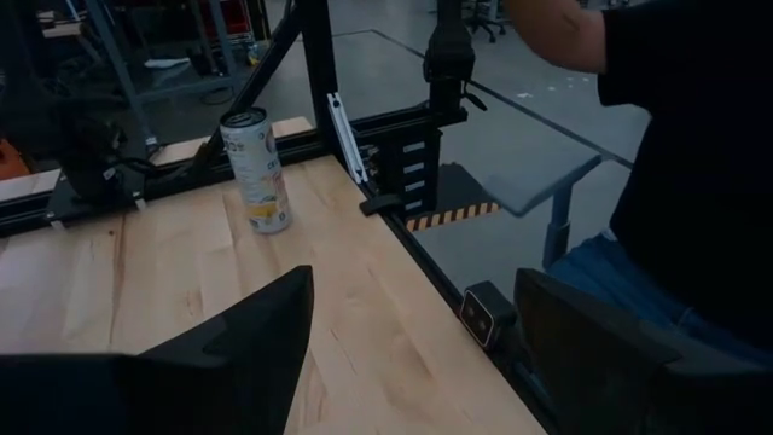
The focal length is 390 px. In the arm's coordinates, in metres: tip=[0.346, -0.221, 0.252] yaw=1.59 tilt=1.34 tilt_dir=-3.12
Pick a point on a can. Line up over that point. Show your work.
Can: pixel (245, 126)
Going straight down, the gripper lands: below the image
Gap right in the image ≈ -0.173 m
Gap up in the image ≈ 0.340 m
Image right, in the arm's axes = (cos(yaw), sin(yaw)) = (cos(1.59), sin(1.59)) = (-0.019, 1.000)
Image up, in the arm's axes = (-sin(yaw), cos(yaw)) = (-1.000, -0.019)
Move = gap right × image right + gap up × image up = -0.173 × (-0.019, 1.000) + 0.340 × (-1.000, -0.019) = (-0.337, -0.179) m
New position = tip + move = (0.346, -0.221) + (-0.337, -0.179) = (0.009, -0.400) m
Distance to move = √((-0.337)² + (-0.179)²) = 0.382 m
Lined up already (within 0.02 m)? 0.382 ≥ 0.02, so no
